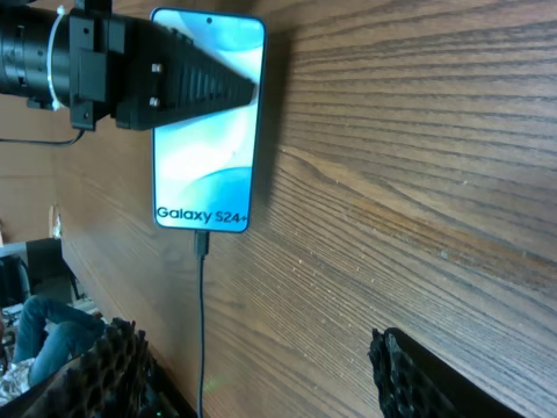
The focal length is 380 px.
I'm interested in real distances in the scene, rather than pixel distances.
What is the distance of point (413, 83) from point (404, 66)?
0.011 m

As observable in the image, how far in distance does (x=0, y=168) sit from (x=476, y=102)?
0.848m

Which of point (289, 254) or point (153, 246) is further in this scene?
point (153, 246)

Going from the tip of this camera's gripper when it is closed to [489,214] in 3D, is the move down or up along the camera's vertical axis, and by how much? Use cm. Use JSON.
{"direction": "up", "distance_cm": 3.2}

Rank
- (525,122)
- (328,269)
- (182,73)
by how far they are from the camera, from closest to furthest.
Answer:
(525,122) → (182,73) → (328,269)

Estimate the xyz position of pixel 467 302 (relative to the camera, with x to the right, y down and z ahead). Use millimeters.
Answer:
(104, 51, 210)

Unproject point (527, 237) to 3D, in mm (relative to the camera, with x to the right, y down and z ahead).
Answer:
(120, 14, 185)

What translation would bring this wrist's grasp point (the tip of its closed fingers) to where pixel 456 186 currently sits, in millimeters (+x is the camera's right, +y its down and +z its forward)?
(99, -47, 110)

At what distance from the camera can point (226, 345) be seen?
395 millimetres

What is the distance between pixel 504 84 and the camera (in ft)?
0.596

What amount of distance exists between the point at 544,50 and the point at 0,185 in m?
0.882

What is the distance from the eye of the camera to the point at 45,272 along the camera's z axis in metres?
2.877

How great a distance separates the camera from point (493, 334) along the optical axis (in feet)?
0.665

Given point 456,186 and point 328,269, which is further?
point 328,269

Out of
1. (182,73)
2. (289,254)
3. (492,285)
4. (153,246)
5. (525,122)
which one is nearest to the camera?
(525,122)

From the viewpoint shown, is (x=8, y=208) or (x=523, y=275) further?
(x=8, y=208)

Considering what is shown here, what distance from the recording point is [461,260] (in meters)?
0.209

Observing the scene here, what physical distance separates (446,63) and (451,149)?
4.5 cm

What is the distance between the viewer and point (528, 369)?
0.633ft

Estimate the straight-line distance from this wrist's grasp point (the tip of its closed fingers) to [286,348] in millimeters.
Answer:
248

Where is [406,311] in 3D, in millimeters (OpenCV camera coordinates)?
(80, 64, 237)

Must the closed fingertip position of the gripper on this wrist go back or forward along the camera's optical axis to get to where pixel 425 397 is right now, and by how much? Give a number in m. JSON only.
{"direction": "back", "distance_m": 0.024}

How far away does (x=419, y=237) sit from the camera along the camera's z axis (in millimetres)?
224

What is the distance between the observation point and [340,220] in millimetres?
264

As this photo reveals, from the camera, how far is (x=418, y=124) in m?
0.214

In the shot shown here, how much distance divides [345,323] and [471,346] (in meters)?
0.087

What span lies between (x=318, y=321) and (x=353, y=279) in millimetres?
53
